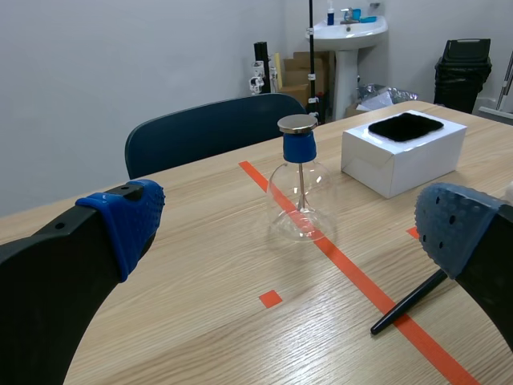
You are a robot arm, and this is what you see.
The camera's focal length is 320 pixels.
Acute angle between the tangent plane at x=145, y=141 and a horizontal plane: 57°
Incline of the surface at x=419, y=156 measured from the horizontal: 88°
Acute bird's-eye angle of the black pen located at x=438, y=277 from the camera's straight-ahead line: 61°
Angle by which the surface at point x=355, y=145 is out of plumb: 2°
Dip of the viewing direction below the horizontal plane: 33°
